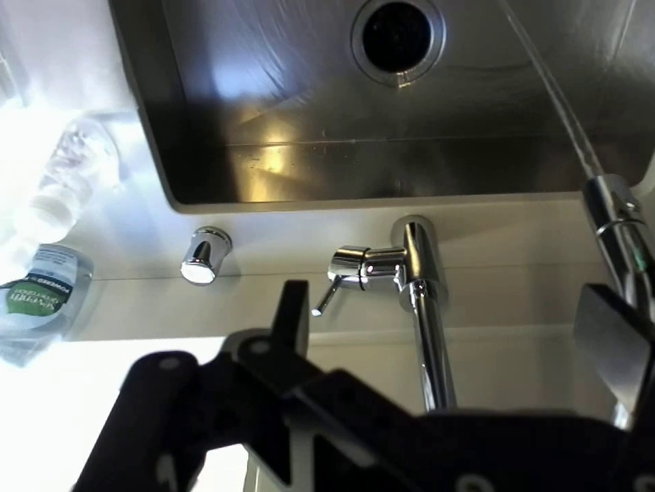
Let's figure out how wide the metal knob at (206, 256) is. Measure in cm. 4.1 cm
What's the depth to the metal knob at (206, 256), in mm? 564 mm
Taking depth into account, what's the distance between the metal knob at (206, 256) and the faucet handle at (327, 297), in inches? 5.8 in
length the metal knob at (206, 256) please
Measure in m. 0.071 m
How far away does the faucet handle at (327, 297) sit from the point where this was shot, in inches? 21.0 in
